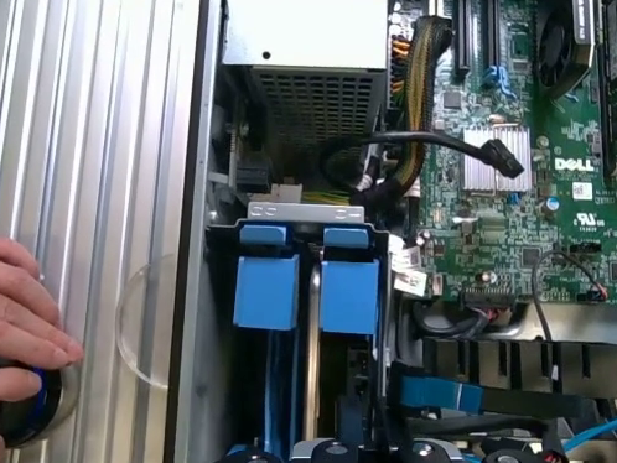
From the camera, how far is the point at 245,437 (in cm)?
22.1

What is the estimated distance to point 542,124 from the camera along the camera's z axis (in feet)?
1.08

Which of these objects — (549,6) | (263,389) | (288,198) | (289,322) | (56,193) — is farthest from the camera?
(56,193)

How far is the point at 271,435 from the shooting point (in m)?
0.20

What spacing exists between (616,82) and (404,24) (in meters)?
0.15

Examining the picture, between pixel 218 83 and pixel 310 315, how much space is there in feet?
0.32

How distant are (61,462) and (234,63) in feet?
0.99

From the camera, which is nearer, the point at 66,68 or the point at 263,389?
the point at 263,389

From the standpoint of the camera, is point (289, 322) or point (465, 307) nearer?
point (289, 322)

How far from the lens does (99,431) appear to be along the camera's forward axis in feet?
1.11

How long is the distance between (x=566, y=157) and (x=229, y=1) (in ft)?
0.82

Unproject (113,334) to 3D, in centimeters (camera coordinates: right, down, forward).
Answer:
(-13.7, 7.3, 34.8)

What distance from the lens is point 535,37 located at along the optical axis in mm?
337

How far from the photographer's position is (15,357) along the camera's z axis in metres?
0.29

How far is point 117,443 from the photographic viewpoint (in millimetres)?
336

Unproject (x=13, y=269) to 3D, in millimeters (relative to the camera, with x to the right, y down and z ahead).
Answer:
(-181, 23, 305)

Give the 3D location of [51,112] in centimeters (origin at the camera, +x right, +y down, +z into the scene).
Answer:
(-19.4, -9.0, 37.5)

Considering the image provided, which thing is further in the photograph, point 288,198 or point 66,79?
point 66,79

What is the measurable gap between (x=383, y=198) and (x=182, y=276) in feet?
0.41

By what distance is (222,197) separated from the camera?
197 millimetres

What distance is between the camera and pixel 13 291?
0.982 feet

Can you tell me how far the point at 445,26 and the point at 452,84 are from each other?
80 millimetres

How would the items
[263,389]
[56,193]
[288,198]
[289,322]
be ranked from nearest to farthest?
[289,322], [263,389], [288,198], [56,193]
